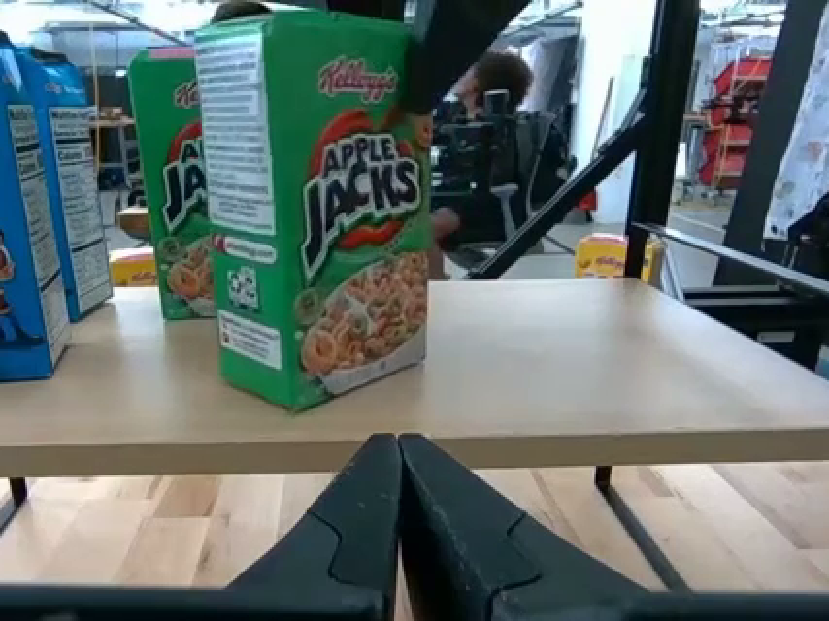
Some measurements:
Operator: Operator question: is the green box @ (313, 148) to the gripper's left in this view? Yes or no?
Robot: yes
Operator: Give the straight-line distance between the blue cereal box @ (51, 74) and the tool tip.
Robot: approx. 266 mm
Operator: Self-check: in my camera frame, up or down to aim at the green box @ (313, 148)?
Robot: up
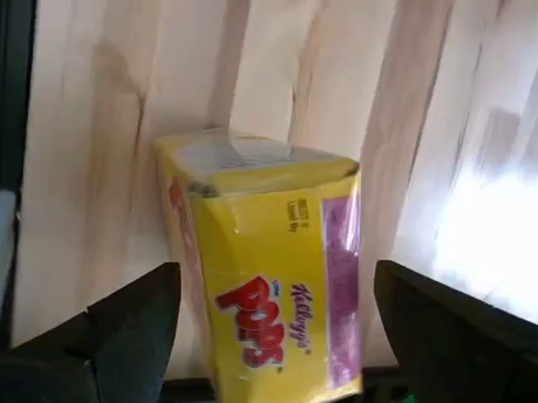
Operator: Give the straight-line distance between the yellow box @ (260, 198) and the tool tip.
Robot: approx. 25 mm
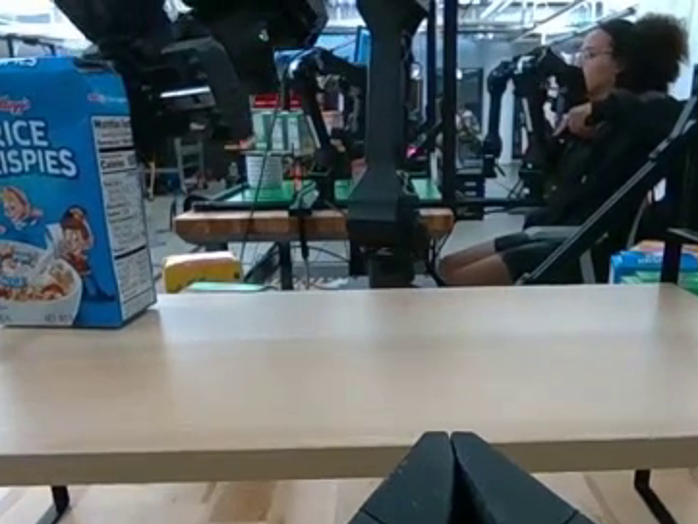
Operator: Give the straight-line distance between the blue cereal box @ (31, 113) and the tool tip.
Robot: approx. 277 mm
